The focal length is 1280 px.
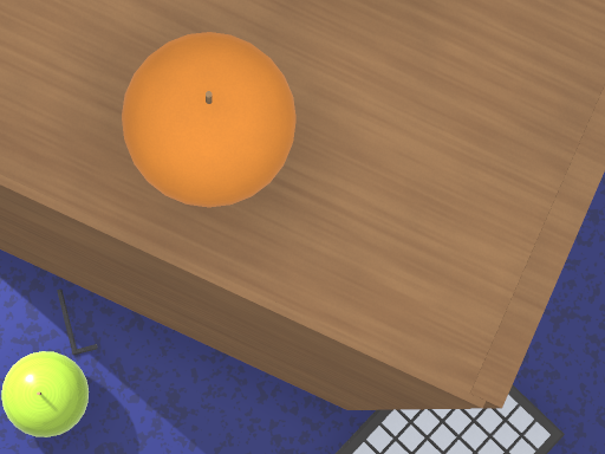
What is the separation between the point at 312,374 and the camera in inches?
32.64

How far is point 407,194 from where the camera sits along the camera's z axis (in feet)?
1.81

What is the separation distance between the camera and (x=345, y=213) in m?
0.55

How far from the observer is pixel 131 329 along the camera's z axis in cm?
108.6

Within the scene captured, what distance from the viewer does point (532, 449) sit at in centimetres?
107.8

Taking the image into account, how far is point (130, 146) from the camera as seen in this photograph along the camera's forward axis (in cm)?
50.5

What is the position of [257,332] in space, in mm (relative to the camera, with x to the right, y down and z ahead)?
(-25, 58, 699)

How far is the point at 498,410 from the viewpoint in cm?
108.2

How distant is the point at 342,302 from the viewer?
54.4 centimetres

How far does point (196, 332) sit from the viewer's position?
97.2 cm

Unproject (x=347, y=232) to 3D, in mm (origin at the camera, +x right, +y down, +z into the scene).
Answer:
(19, 2, 548)

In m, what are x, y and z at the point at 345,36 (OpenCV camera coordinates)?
(0.019, -0.083, 0.560)
